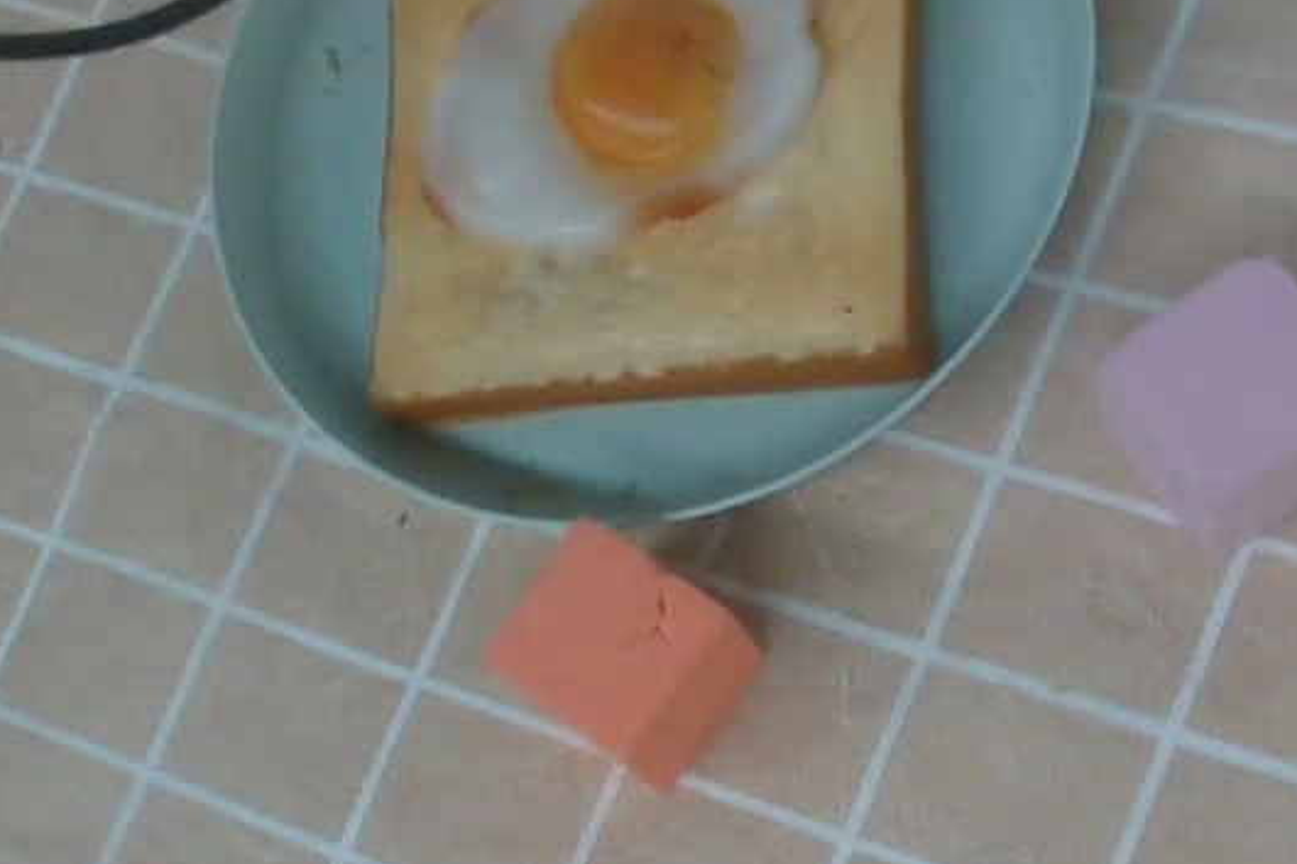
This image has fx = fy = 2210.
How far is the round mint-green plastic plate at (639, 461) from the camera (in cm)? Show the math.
Real span ≈ 18.4 cm
Opposite edges: (216, 152), (1077, 152)
Span in the image = 1077 - 216 = 861 px
Depth = focal length * real span / span in the image = 2210 * 18.4 / 861 = 47.2 cm
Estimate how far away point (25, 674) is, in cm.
49.0
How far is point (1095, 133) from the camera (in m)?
0.45
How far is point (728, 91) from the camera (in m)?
0.45
